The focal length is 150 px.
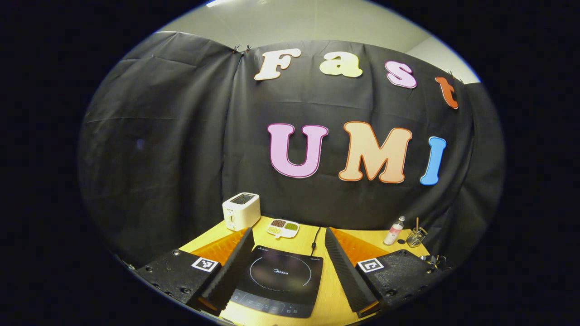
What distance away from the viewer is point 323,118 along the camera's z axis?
0.694 meters

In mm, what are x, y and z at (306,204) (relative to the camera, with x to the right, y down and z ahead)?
(97, 238, 760)

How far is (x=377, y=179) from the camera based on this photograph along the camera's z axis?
653 millimetres

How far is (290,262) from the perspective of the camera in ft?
1.323

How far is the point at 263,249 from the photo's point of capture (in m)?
0.478

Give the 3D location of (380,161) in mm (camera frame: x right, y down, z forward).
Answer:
(464, -26, 634)

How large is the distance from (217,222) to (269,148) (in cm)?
70.2

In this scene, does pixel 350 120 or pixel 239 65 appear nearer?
pixel 350 120

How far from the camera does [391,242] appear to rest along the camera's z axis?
1.628 ft

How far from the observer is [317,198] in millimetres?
742

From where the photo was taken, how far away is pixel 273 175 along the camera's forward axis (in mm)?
797

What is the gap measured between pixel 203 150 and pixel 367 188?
0.964 metres

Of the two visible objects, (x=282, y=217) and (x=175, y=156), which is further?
(x=282, y=217)

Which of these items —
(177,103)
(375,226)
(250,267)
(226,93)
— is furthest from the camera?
(226,93)

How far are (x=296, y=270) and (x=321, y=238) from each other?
0.996ft

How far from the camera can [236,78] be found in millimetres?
808

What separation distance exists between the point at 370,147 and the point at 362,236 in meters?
0.543
